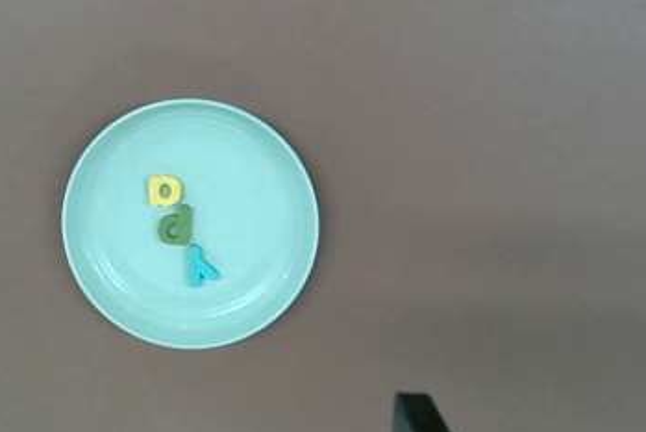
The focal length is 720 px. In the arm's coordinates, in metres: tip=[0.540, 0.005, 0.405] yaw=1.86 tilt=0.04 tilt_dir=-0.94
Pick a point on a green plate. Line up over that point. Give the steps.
Green plate: pixel (260, 186)
Where the gripper would land: (236, 157)
Offset right in the image ≈ 0.018 m
Offset up in the image ≈ -0.023 m
Image right, in the arm's axes = (cos(yaw), sin(yaw)) = (cos(1.86), sin(1.86)) = (-0.285, 0.958)
Image up, in the arm's axes = (-sin(yaw), cos(yaw)) = (-0.958, -0.285)
Move = offset right × image right + offset up × image up = 0.018 × (-0.285, 0.958) + (-0.023) × (-0.958, -0.285) = (0.017, 0.024) m
New position = tip + move = (0.540, 0.005) + (0.017, 0.024) = (0.557, 0.029) m
Length of the move = √(0.017² + 0.024²) = 0.029 m
Lined up to begin with (within 0.02 m)? 0.029 ≥ 0.02, so no
